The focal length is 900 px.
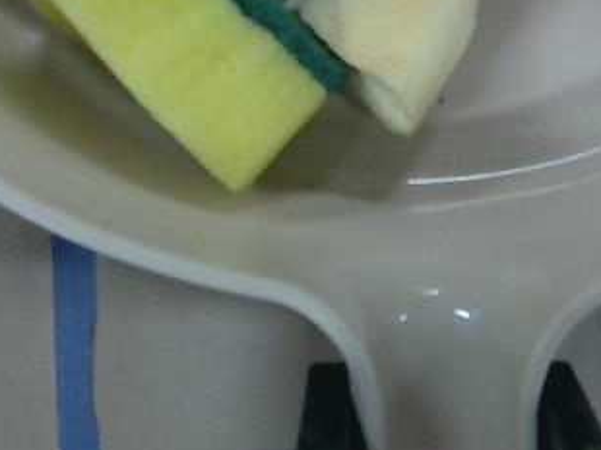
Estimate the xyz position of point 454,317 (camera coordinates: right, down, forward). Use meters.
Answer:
(0.025, 0.015, 0.144)

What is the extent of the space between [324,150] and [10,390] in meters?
0.093

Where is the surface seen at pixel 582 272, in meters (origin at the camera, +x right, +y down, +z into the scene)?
(0.047, 0.008, 0.146)

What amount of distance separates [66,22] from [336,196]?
6.1 cm

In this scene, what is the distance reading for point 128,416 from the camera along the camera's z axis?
212 millimetres

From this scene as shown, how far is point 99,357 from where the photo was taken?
21.1 cm

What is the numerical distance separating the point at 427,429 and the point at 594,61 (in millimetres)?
94

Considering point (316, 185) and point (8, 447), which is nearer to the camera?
point (316, 185)

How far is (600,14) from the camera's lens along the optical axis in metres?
0.187

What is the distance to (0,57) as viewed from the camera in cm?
17.4

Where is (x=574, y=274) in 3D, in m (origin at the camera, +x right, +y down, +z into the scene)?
(0.046, 0.008, 0.146)

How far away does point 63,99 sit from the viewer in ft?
0.584

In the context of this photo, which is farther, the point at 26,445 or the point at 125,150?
the point at 26,445

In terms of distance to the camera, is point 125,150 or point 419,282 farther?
point 125,150

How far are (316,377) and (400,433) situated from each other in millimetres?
16

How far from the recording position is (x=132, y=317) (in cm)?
21.1

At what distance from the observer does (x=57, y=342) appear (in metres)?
0.210

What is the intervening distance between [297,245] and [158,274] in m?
0.059

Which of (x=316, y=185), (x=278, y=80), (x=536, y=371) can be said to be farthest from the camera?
(x=316, y=185)

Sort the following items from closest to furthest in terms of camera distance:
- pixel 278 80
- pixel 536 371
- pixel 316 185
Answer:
pixel 536 371
pixel 278 80
pixel 316 185

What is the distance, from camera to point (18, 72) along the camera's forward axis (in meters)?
0.175

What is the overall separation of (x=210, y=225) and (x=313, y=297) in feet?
0.088

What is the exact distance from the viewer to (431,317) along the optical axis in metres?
0.145
